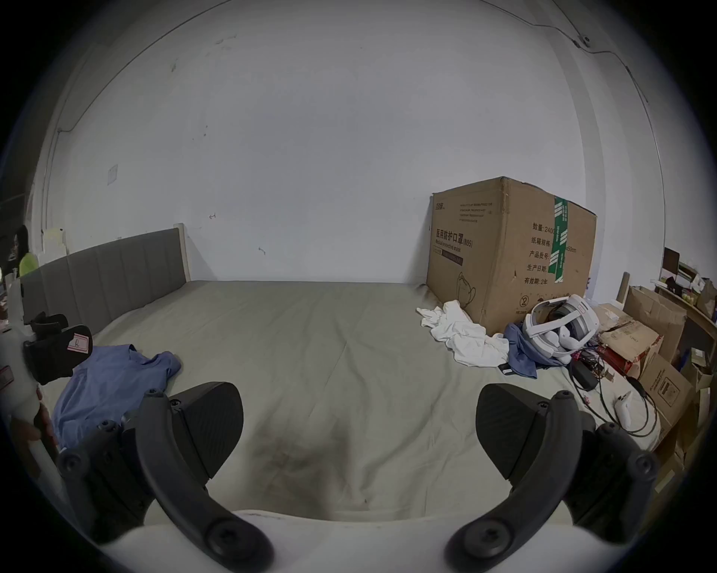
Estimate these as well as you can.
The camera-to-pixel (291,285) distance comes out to 105.5 centimeters.
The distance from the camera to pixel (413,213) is 105.3 centimeters.
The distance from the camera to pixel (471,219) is 64.0 centimeters.
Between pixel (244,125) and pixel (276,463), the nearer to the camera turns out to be pixel (276,463).
